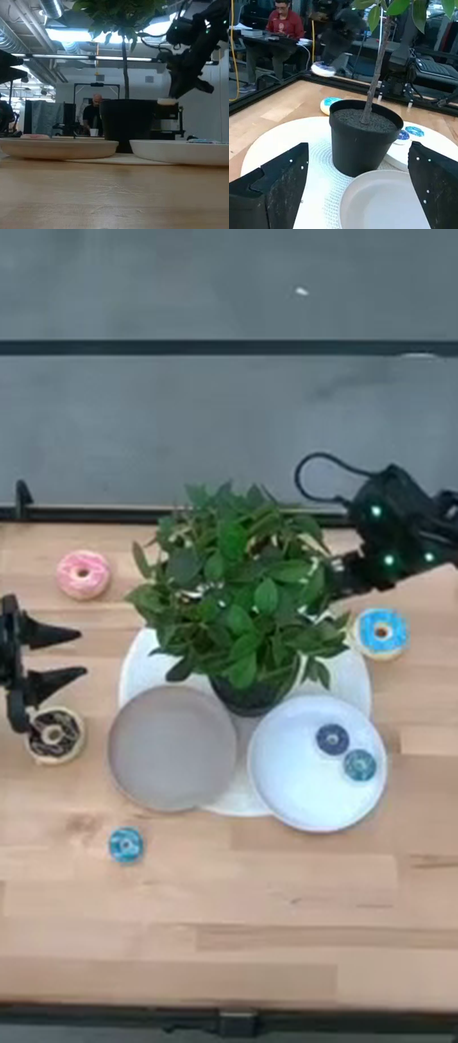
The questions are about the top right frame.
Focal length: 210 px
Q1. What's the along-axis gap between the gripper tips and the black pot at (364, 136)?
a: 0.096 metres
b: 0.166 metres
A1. b

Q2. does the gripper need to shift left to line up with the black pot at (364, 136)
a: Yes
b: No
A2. b

